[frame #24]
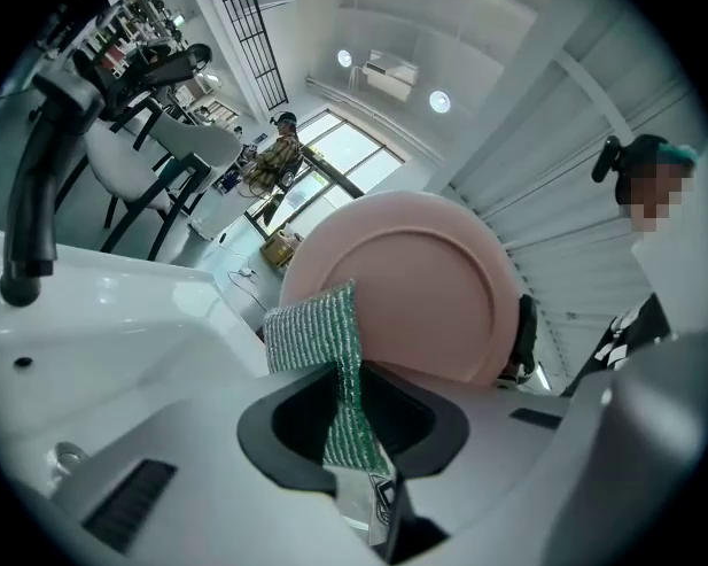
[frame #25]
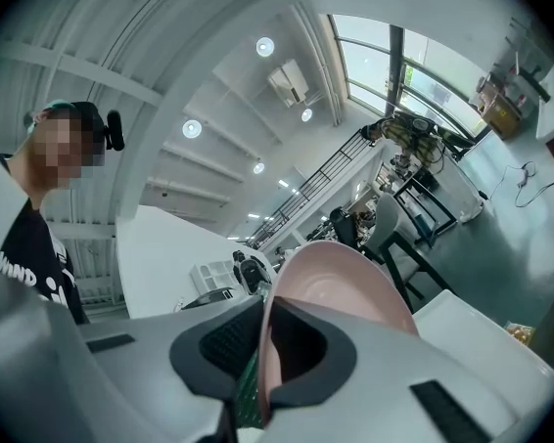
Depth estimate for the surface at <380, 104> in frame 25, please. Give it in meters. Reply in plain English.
Looks like 3.39 metres.
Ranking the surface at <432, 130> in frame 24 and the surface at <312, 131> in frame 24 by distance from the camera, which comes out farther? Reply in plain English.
The surface at <312, 131> in frame 24 is the more distant one.
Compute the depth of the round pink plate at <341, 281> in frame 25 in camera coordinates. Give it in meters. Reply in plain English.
Roughly 0.16 metres from the viewpoint.
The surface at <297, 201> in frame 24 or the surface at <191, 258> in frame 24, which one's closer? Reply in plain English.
The closer one is the surface at <191, 258> in frame 24.
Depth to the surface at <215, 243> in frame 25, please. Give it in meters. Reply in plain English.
Somewhere near 3.44 metres.
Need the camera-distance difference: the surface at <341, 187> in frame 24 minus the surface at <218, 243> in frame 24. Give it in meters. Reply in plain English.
2.47 metres more distance.
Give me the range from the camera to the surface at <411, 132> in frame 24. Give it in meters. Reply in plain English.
It's 3.44 metres away.
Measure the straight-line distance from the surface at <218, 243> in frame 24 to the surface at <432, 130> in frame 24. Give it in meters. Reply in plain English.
My estimate is 5.31 metres.
